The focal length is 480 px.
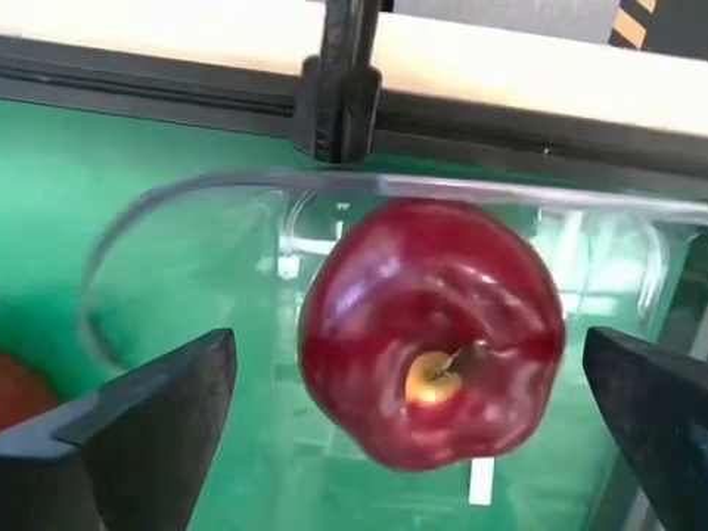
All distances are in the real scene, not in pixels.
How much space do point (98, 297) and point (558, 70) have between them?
202mm

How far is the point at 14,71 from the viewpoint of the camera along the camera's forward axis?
16.9cm

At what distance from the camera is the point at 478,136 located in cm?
16.2

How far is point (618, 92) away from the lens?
159 millimetres

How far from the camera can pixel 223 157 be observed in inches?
7.27

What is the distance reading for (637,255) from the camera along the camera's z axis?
0.584ft

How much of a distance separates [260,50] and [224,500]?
0.667ft

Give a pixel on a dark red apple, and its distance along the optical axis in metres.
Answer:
(429,354), 0.112 metres

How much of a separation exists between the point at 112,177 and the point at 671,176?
0.676 feet

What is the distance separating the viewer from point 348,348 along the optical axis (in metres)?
0.11

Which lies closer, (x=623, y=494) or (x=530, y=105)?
(x=530, y=105)

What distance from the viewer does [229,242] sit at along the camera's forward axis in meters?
0.19

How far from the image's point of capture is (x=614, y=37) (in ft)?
0.53

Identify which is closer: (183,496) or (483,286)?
(183,496)

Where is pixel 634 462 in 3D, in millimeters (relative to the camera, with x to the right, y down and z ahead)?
(53, 37, 87)

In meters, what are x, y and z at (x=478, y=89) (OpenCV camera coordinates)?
(0.044, -0.061, 0.164)

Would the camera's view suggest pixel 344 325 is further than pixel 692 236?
No

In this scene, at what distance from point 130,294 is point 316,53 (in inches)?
4.91
